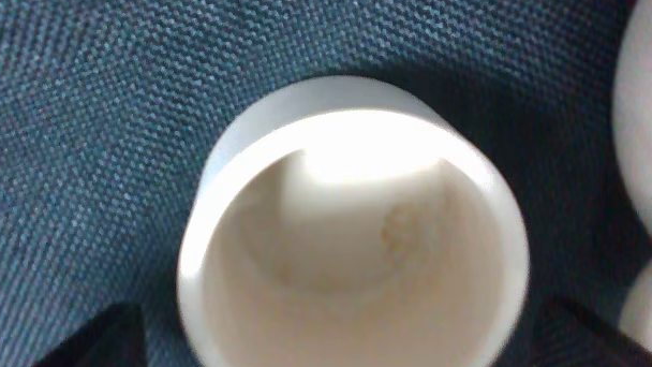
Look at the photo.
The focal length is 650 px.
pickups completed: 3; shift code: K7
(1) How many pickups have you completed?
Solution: 3 pickups.
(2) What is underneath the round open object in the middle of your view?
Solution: Dark blue woven fabric.
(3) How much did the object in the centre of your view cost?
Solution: I can't tell its price from the photo.
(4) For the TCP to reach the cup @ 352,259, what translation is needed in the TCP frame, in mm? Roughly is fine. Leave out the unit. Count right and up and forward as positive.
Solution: [4, 10, 15]
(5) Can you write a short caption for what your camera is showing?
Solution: A white, round, open container seen from above on dark blue woven fabric.
